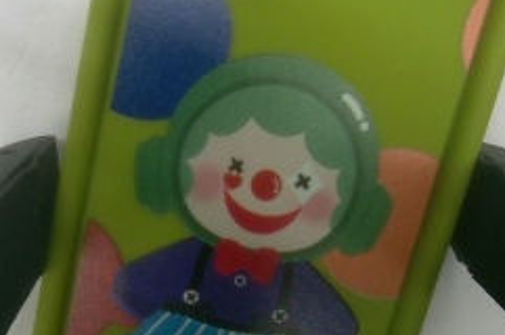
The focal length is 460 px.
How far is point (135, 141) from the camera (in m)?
0.078
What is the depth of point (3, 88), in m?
0.096
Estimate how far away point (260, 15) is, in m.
0.074
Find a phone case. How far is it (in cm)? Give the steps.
Location: (302, 26)
Edge pixels: (79, 86), (475, 156)
Size in the image = √((475 − 79)² + (156 − 86)²) = 402 px
Physical size ≈ 6.9 cm
Distance = focal length × physical size / size in the image = 460 × 6.9 / 402 = 7.9 cm
